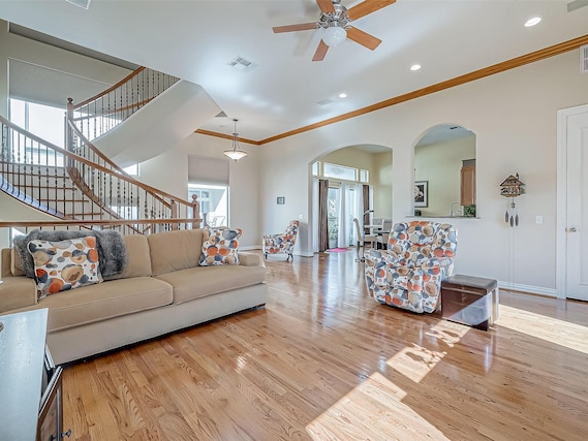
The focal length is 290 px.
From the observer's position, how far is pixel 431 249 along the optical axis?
3454 mm

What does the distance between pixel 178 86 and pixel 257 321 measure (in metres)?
4.37

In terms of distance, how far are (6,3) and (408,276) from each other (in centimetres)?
509

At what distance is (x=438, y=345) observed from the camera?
2.52 meters

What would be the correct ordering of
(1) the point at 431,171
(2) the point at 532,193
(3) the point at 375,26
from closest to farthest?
(3) the point at 375,26 < (2) the point at 532,193 < (1) the point at 431,171

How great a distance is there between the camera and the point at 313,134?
7135 mm

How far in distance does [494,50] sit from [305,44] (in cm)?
252

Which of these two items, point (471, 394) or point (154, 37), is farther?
point (154, 37)

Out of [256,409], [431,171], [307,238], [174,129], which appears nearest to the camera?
[256,409]

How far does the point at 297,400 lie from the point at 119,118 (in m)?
7.82

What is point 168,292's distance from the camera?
2.66 m

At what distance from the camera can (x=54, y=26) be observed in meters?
3.34

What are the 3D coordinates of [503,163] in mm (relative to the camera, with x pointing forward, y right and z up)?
(4249, 3087, 836)

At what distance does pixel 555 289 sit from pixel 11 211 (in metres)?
7.41

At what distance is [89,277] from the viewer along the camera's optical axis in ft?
8.51

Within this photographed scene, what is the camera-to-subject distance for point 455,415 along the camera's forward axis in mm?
1659

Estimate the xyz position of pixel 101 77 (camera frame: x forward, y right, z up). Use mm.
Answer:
(7398, -4887, 3625)

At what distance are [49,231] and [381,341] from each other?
125 inches

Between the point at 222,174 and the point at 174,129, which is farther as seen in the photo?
the point at 222,174

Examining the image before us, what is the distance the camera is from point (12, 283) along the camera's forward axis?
2.17 metres

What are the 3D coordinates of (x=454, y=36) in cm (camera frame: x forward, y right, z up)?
(351, 194, 223)

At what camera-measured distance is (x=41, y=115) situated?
6649mm

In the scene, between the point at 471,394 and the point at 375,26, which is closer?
the point at 471,394
